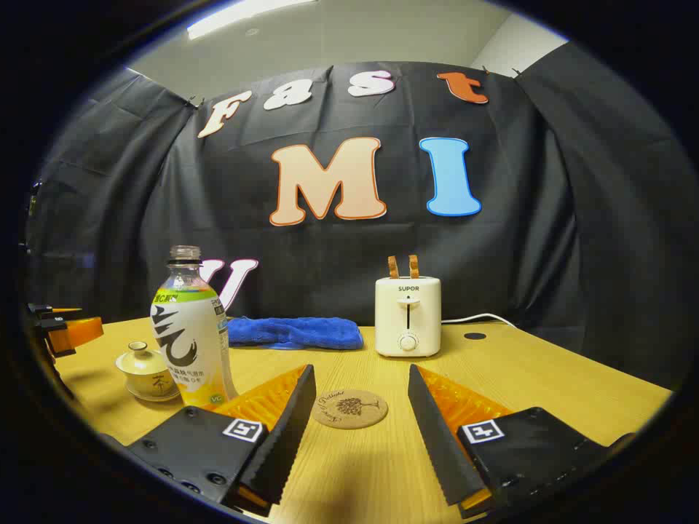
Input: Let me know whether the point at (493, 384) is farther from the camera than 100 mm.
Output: yes
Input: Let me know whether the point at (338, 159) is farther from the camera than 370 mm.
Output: yes
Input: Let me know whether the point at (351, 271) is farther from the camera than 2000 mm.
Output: no
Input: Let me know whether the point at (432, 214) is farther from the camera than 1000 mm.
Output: no
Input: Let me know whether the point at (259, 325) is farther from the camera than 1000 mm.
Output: no
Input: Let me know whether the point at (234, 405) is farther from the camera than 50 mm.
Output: yes
